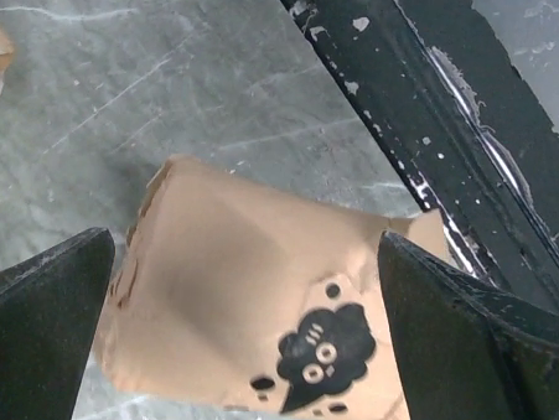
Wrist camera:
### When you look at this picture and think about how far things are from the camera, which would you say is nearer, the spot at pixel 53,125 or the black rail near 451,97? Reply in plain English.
The spot at pixel 53,125 is nearer.

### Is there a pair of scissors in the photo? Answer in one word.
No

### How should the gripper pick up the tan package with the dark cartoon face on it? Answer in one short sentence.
Close the jaws gently on its opposite sides so that it isn't crushed or torn.

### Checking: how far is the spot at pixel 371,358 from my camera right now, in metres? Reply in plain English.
Roughly 0.198 meters.

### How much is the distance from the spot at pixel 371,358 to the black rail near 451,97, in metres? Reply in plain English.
0.202 meters

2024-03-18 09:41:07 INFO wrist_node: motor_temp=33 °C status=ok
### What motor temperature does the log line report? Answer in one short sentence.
The log line reports a motor temperature of 33 °C.

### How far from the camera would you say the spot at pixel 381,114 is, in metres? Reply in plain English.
Depth: 0.314 meters.

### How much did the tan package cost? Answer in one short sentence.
I can't tell its price from the photo.

